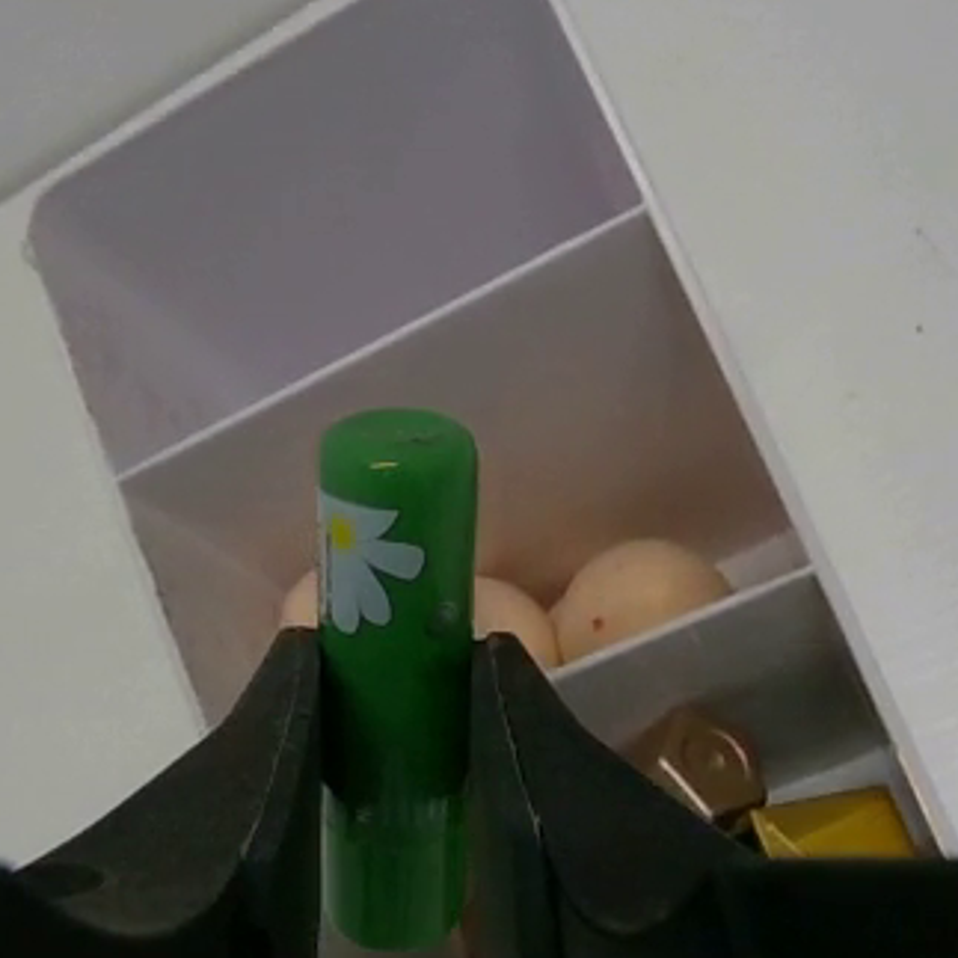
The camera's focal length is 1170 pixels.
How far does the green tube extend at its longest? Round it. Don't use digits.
Six centimetres
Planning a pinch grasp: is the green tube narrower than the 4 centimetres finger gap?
Yes
